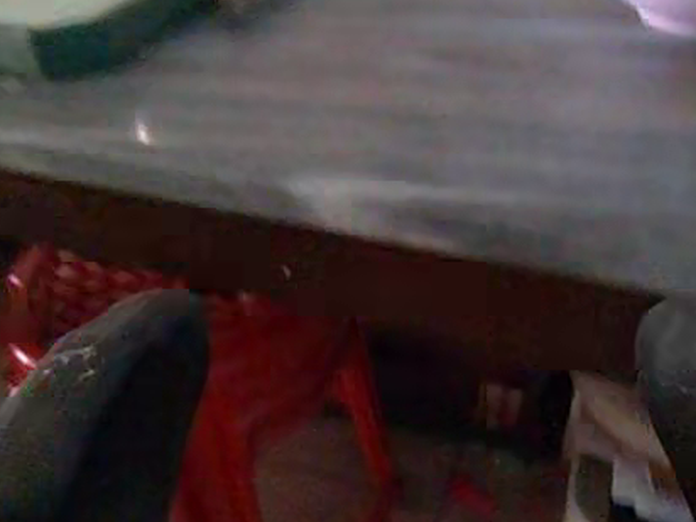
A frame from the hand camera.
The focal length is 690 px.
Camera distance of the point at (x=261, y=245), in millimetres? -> Estimated at 260 mm.
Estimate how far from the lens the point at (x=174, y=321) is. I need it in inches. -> Roughly 4 in from the viewpoint.
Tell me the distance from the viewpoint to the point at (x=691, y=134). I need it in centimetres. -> Close to 24 cm.
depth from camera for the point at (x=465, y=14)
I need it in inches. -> Roughly 14 in from the viewpoint.
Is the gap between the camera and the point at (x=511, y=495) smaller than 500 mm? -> No.
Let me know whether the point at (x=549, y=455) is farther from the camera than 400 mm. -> Yes.
